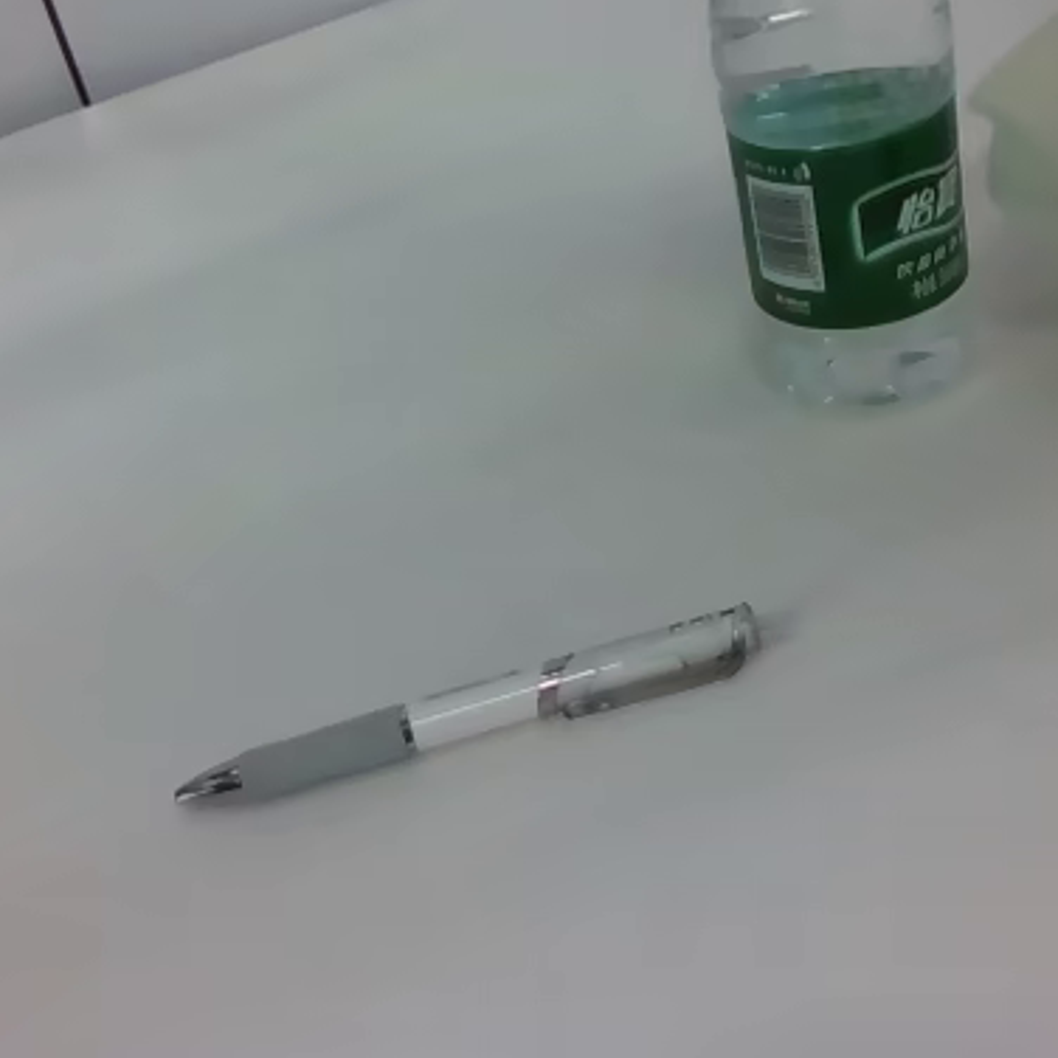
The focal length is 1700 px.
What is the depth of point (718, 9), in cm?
43.0
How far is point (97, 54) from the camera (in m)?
0.826
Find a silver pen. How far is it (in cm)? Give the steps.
Position in the image: (476, 704)
Edges: (175, 800), (760, 633)
Size in the image = √((760 − 175)² + (800 − 633)²) = 608 px
Physical size ≈ 13.9 cm
Distance from the camera = focal length × physical size ÷ size in the image = 1700 × 13.9 ÷ 608 = 38.9 cm
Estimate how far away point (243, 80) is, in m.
0.818
